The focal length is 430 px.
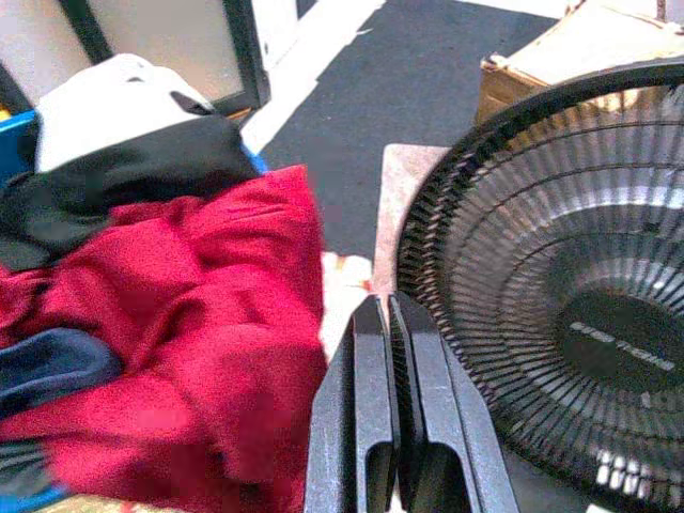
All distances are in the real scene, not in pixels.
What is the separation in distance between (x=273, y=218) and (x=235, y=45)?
934mm

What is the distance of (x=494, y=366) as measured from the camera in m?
0.363

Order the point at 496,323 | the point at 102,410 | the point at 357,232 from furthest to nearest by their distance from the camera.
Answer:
the point at 357,232 > the point at 496,323 > the point at 102,410

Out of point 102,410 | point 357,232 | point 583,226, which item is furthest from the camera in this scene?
point 357,232

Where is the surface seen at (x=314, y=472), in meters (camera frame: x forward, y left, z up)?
(0.064, 0.004, -0.032)

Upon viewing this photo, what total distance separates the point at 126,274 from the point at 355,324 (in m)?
0.210

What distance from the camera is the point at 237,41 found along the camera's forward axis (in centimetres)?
104.1

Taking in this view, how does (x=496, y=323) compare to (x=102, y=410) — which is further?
(x=496, y=323)

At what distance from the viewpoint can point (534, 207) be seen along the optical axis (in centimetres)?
29.2

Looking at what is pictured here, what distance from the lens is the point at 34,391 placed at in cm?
23.1

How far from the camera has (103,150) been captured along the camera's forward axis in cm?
27.1

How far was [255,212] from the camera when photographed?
280 millimetres

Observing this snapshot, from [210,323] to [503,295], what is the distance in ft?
0.723

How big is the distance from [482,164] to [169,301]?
21.9 centimetres

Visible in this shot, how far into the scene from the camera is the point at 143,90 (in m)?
0.341

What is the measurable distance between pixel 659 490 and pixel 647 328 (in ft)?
0.474

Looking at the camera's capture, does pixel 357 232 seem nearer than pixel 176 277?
No

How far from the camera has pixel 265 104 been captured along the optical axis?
3.816 ft

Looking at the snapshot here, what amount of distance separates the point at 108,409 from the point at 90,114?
0.712 ft

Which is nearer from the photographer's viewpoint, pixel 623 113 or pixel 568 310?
pixel 623 113

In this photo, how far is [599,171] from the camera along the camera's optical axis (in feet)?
0.850

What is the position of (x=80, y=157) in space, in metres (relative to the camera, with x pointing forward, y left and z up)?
(0.272, 0.164, 0.060)

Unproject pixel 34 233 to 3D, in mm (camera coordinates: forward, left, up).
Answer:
(268, 190, 13)
